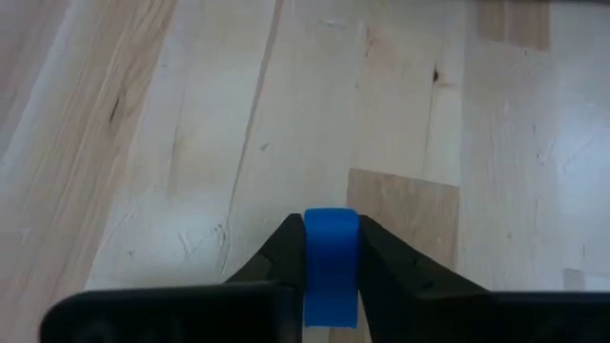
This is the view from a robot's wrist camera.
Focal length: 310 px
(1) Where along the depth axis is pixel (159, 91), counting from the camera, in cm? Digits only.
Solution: 12.6
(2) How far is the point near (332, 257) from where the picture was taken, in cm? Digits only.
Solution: 9.5
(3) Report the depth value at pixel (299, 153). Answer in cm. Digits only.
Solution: 12.5
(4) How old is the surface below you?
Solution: I can't tell its age from what I see.
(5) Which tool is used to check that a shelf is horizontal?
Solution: A spirit level
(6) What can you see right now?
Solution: I see my black gripper fingers, a blue rectangular object between them, a pale wooden surface and a dark edge of something at the top.
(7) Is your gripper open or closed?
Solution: Closed on something
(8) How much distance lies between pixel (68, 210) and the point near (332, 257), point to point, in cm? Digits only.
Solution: 9.8
